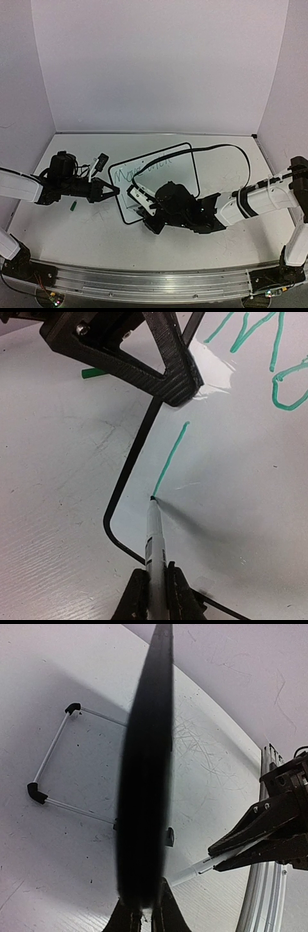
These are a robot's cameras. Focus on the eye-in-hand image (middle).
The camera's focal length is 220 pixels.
How far does the camera sit from the white marker at pixel column 153, row 536?
a. 20.1 centimetres b. 10.3 centimetres
b
Find the depth of the straight green stroke at pixel column 169, row 459.
a. 12.1 centimetres b. 23.6 centimetres c. 3.2 centimetres d. 6.2 centimetres
a
Please report the distance between the lens and the spot at column 179, row 341.
a. 9.4 centimetres b. 6.3 centimetres
a
Taking depth into account, what's the distance between the spot at column 219, row 581 and the straight green stroke at pixel column 169, row 459?
a. 9.4 centimetres b. 6.5 centimetres c. 13.7 centimetres
a
Find the depth of the spot at column 98, row 476.
a. 15.4 centimetres b. 22.1 centimetres
b
Compare the spot at column 186, row 517 with the spot at column 35, row 524: which one is closer to the camera?
a. the spot at column 186, row 517 b. the spot at column 35, row 524
a
Report the depth value at the spot at column 219, row 581.
a. 13.7 centimetres b. 25.0 centimetres c. 82.8 centimetres d. 45.5 centimetres
a
Which has the lower depth value, the spot at column 33, row 560 or the spot at column 104, row 399?
a. the spot at column 33, row 560 b. the spot at column 104, row 399
a
